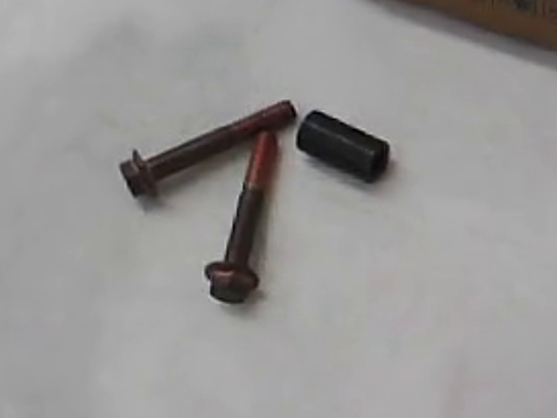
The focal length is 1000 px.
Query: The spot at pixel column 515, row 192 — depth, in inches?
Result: That's 14.0in.
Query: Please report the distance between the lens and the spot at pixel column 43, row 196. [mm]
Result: Looks like 394mm.
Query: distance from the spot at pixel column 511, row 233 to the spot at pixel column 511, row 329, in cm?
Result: About 3.6cm.
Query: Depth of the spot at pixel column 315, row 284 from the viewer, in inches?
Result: Roughly 14.0in.
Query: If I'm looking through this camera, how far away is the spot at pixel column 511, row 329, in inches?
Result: Depth: 13.1in.
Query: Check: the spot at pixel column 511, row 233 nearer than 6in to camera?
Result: Nope
